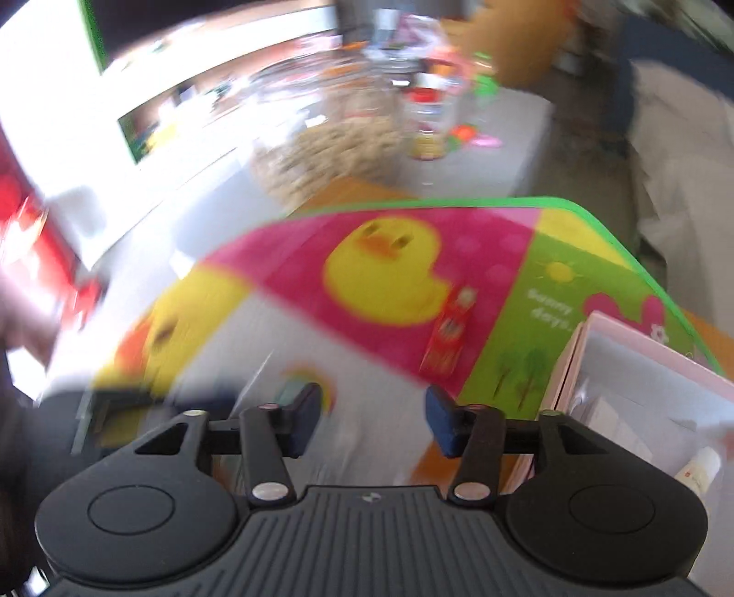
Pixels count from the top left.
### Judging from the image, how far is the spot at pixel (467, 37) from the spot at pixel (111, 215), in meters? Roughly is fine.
2.0 m.

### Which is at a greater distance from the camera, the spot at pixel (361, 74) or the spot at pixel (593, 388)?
The spot at pixel (361, 74).

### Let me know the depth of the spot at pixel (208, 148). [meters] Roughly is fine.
1.7 m.

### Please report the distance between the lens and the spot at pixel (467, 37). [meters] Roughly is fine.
1.3 m.

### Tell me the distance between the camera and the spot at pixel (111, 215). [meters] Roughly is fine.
1.3 m.

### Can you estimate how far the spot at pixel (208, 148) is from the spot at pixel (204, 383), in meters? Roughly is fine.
1.9 m.

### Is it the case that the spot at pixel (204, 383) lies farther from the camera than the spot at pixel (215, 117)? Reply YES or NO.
NO.

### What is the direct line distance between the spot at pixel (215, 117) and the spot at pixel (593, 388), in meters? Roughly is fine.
2.2 m.

